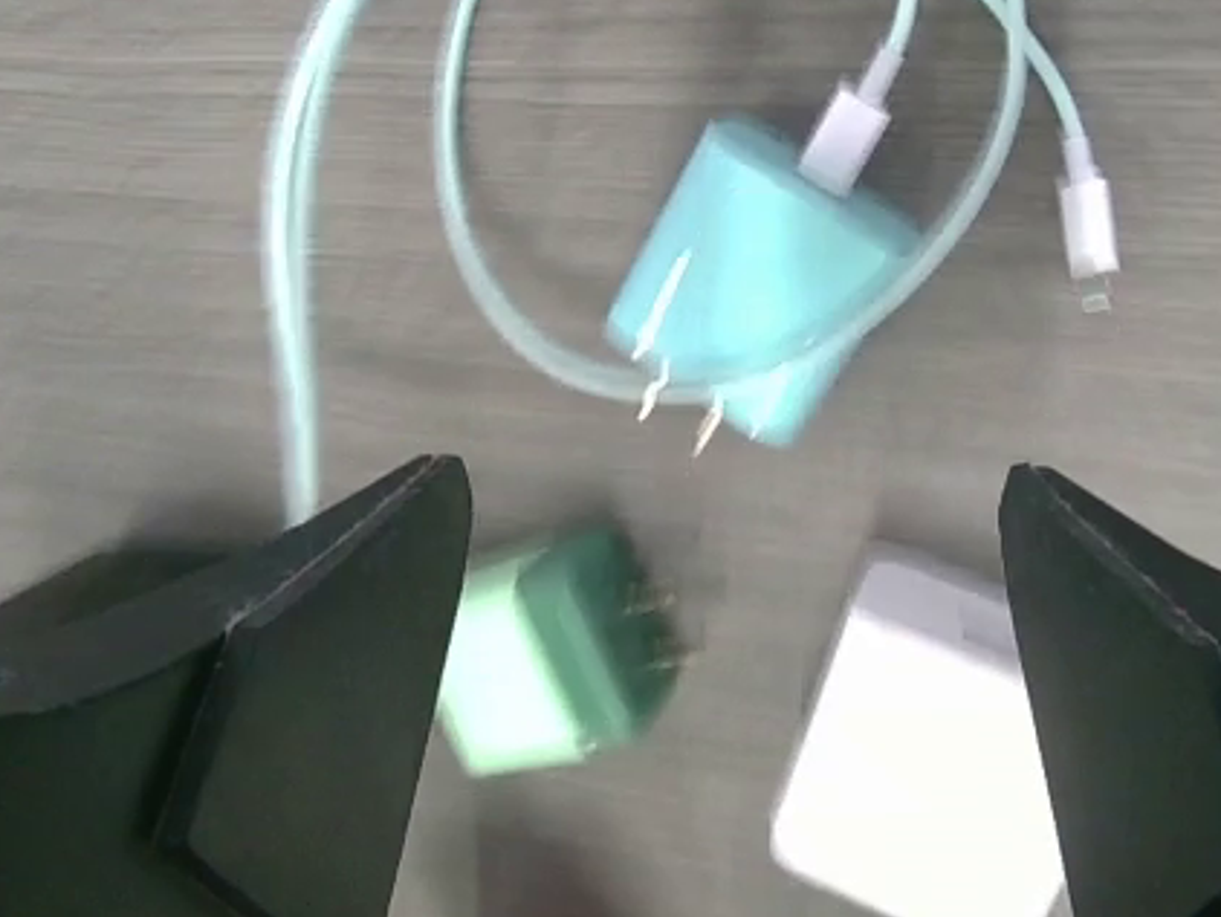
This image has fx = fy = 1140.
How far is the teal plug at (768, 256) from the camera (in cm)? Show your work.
True span ≈ 4.0 cm
Opposite edges: (693, 378), (815, 182)
Apparent span = √((815 - 693)² + (378 - 182)²) = 231 px
Depth = focal length · true span / apparent span = 1140 · 4.0 / 231 = 19.7 cm
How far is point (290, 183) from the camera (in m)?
0.236
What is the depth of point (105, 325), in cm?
26.5
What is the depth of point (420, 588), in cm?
13.0
